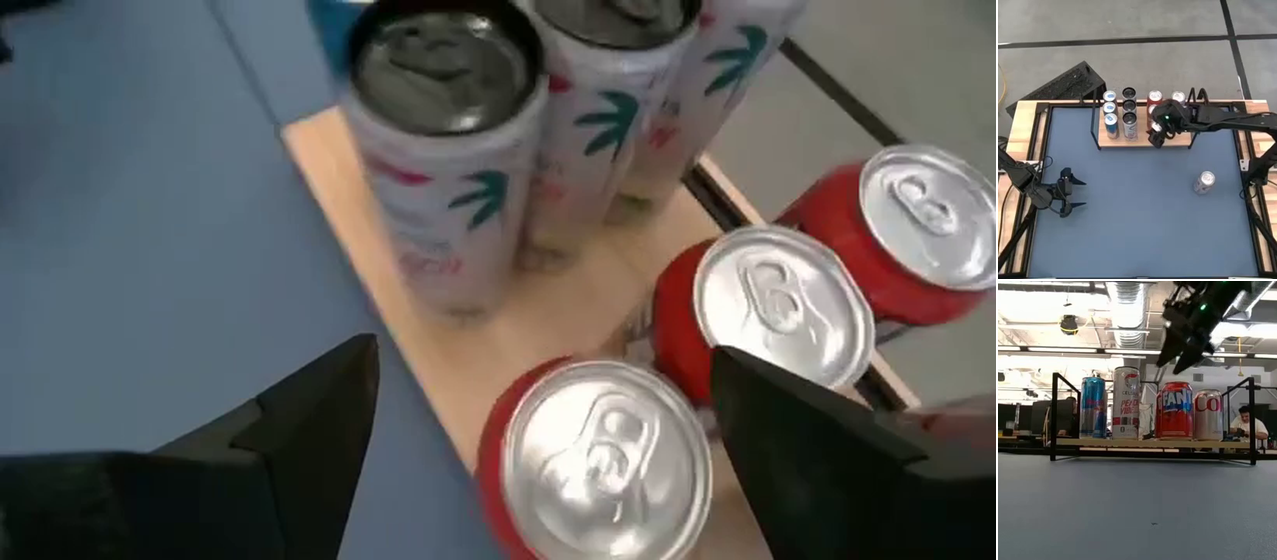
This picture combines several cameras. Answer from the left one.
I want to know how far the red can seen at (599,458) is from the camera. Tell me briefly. The depth is 13.2 centimeters.
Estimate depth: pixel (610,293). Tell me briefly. 27.5 centimeters from the camera.
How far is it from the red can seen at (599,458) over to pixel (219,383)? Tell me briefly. Around 24.5 centimeters.
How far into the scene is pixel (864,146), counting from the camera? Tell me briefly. It's 142.2 centimeters away.
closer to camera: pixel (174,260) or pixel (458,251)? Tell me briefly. Pixel (458,251), I think.
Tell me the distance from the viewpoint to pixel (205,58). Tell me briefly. That's 37.4 centimeters.
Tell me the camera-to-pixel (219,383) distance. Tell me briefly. 28.7 centimeters.
